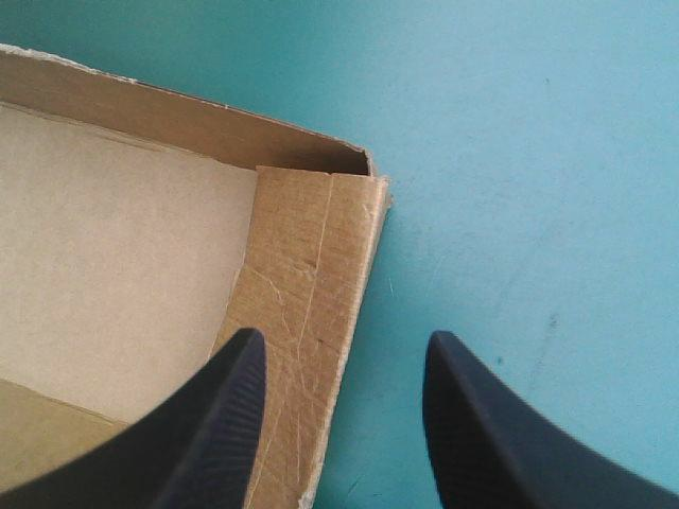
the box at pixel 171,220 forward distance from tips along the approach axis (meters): 0.204
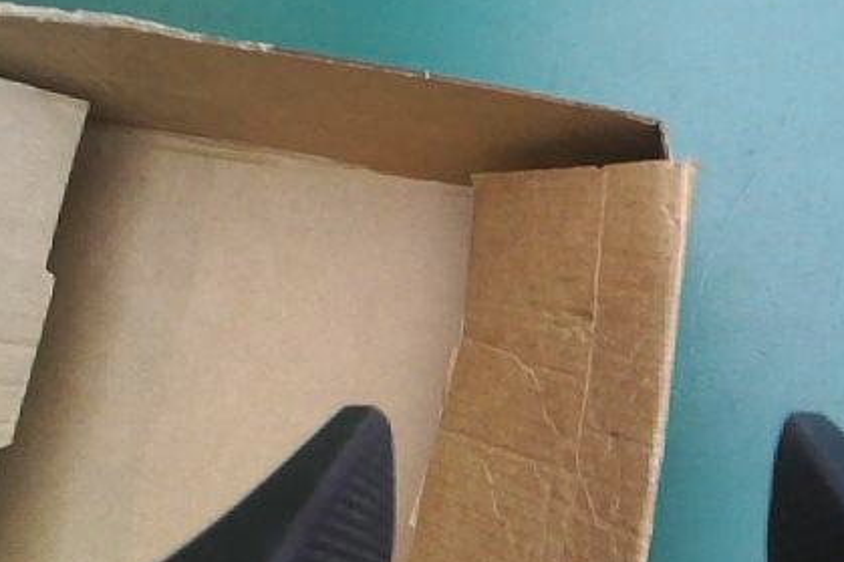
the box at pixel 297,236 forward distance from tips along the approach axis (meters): 0.225
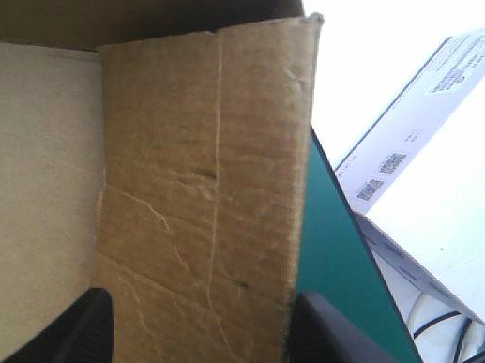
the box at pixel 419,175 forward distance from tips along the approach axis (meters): 0.115
